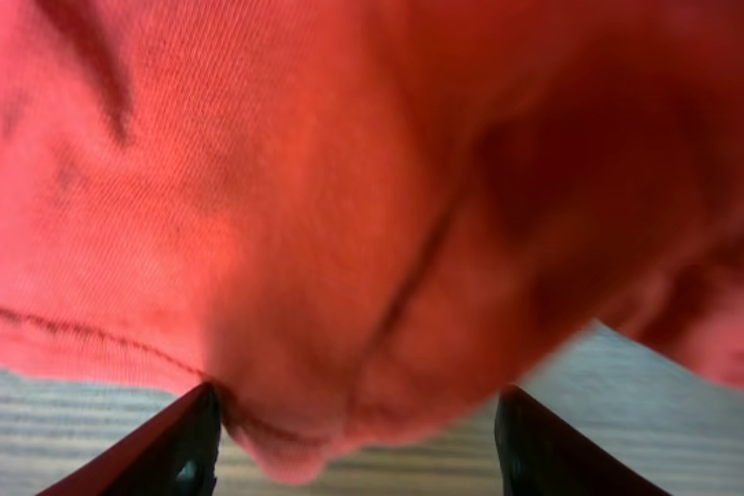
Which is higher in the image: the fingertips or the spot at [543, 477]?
In the image, the fingertips appear higher than the spot at [543, 477].
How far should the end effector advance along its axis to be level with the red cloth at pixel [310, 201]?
The red cloth at pixel [310, 201] is 1.3 centimetres ahead.
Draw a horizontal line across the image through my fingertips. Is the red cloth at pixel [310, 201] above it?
Yes.
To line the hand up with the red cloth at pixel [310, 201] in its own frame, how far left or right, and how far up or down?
In the gripper's frame, pointing the fingers straight at the red cloth at pixel [310, 201] calls for a shift of 0.9 centimetres left and 4.1 centimetres up.
